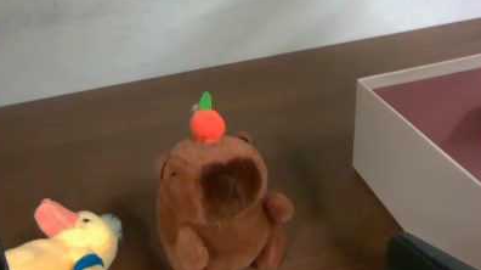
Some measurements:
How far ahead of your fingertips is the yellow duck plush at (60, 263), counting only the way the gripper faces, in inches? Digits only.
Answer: 4.8
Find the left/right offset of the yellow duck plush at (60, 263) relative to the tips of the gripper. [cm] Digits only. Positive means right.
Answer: -9.3
